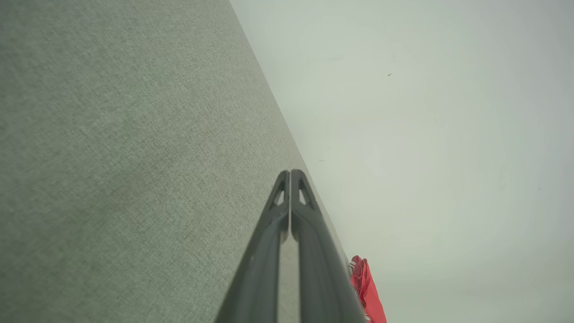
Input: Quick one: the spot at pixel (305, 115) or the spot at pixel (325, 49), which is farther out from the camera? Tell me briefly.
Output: Looks like the spot at pixel (305, 115).
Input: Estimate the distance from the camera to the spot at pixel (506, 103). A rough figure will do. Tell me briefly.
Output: About 21 inches from the camera.
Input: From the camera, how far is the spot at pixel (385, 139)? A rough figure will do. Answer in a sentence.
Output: That's 25 inches.
